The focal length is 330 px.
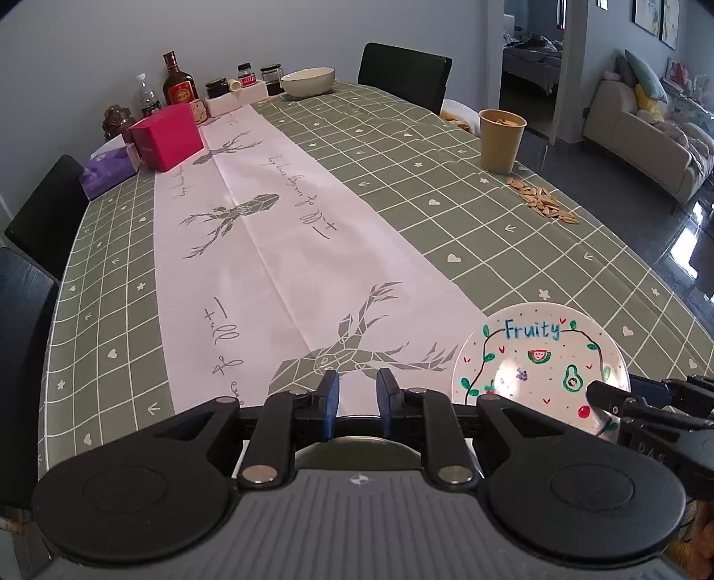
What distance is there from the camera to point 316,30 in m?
0.822

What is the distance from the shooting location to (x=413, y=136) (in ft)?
1.793

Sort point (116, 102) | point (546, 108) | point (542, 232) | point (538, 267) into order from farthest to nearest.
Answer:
1. point (546, 108)
2. point (116, 102)
3. point (542, 232)
4. point (538, 267)

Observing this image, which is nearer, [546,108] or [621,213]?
[621,213]

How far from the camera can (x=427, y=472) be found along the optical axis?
6.3cm

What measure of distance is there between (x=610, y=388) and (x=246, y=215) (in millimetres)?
454

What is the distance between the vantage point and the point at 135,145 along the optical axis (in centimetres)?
62.1

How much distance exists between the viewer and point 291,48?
835mm

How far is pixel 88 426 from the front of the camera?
0.245 meters

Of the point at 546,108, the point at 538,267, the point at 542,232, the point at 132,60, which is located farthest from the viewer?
the point at 546,108

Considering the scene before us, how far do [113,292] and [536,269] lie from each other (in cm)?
53.2

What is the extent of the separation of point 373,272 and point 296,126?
472mm

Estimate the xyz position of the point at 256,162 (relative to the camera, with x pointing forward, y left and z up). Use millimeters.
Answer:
(544, 181, 243)

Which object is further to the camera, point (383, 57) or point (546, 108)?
point (546, 108)

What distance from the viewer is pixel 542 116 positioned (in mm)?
2386

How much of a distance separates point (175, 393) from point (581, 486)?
12.39 inches

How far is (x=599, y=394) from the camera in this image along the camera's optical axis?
18.1 centimetres

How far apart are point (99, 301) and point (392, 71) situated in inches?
32.70

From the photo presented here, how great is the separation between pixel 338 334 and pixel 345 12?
3.664ft

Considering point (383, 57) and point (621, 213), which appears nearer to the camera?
point (383, 57)

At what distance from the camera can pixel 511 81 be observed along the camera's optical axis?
111.07 inches

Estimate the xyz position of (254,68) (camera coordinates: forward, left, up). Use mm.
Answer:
(829, 326, 721)

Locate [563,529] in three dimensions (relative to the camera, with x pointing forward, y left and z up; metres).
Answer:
(0.038, -0.035, -0.039)
